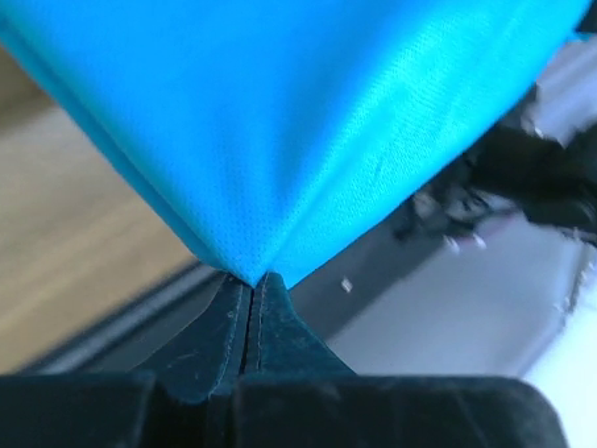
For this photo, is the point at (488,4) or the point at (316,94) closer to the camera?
the point at (316,94)
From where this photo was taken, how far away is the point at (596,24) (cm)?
21.5 centimetres
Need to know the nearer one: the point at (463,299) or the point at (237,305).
the point at (237,305)
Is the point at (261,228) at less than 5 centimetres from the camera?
no
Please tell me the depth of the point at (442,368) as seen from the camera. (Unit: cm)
63.0 centimetres
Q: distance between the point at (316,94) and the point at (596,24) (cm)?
14.1 centimetres
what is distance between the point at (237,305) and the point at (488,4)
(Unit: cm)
14.1 centimetres
